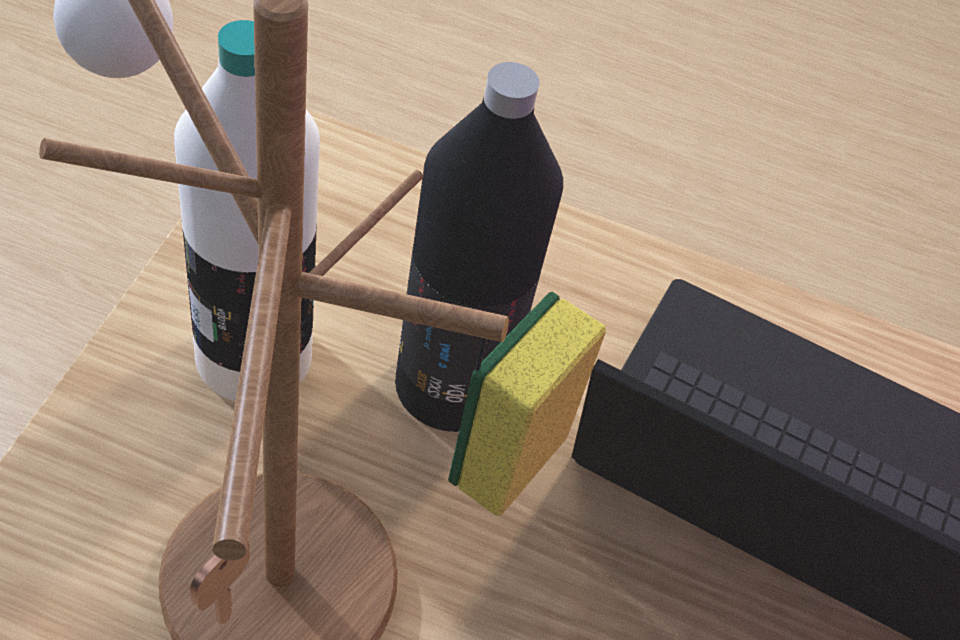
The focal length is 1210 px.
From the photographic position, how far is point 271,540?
0.75 m

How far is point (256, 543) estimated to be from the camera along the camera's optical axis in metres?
0.82

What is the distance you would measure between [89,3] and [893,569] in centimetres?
57.0

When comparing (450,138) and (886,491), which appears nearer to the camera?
(450,138)

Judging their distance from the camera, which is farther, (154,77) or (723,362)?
(154,77)

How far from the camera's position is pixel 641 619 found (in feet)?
2.74

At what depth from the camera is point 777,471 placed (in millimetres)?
715

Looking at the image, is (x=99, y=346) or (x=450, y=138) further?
(x=99, y=346)

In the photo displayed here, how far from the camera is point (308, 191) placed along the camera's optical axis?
752 mm

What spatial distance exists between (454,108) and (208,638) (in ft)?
5.39

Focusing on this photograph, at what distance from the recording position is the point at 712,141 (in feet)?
7.66

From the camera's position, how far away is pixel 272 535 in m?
0.74

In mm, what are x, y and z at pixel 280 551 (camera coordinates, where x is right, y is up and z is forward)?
(-126, -146, 760)

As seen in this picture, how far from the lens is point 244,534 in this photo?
37.4 cm

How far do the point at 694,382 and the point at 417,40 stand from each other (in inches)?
62.91

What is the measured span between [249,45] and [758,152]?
179.6 centimetres

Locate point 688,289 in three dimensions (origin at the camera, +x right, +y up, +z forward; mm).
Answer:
(174, 25, 1008)

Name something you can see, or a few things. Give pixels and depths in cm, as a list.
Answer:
- key (217, 585): 39.6 cm
- laptop (772, 485): 73.9 cm
